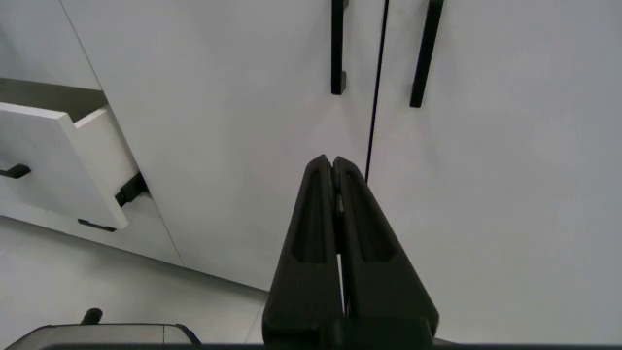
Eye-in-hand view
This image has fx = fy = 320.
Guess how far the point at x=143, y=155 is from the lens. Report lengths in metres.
about 0.520 m
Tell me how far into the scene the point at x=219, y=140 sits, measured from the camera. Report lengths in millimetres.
about 445 mm
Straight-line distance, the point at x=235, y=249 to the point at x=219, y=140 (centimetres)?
about 24.9 cm
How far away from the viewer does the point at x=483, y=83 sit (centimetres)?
about 29.0 cm
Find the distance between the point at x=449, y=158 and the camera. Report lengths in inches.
about 13.7 in
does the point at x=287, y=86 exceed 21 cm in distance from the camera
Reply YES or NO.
YES
